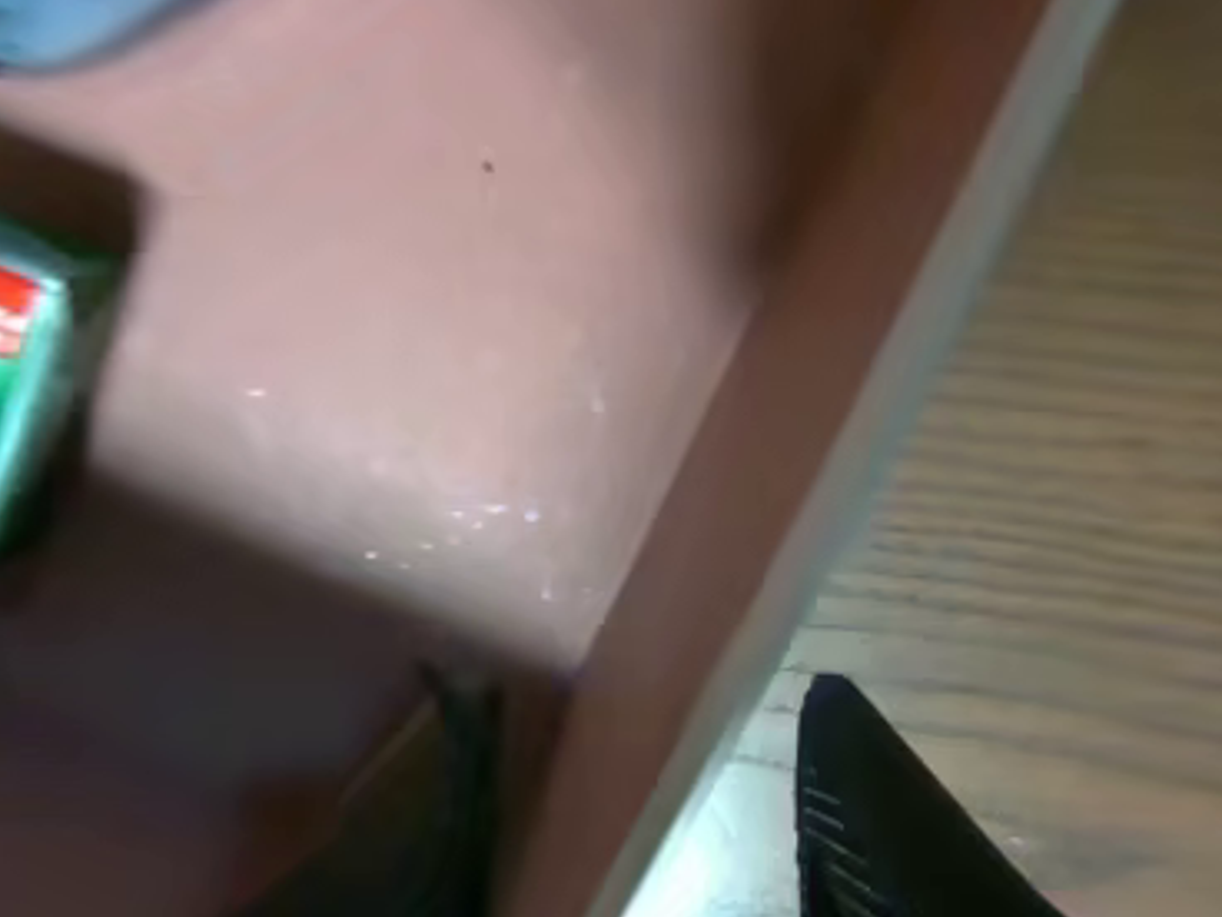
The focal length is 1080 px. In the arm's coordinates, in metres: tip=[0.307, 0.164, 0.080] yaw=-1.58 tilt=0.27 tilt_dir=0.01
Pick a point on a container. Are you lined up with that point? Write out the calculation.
Container: pixel (586, 144)
Where the gripper would land: (652, 488)
Offset right in the picture ~ -0.012 m
Offset up in the picture ~ 0.057 m
Picture right, in the arm's axes = (cos(yaw), sin(yaw)) = (cos(-1.58), sin(-1.58)) = (-0.009, -1.000)
Picture up, in the arm's axes = (-sin(yaw), cos(yaw)) = (1.000, -0.009)
Move = offset right * picture right + offset up * picture up = -0.012 * (-0.009, -1.000) + 0.057 * (1.000, -0.009) = (0.057, 0.011) m
Target = tip + move = (0.307, 0.164) + (0.057, 0.011) = (0.364, 0.175) m
Distance to move = sqrt(0.057**2 + 0.011**2) = 0.058 m
Lined up (within 0.02 m)? 0.058 >= 0.02, so no
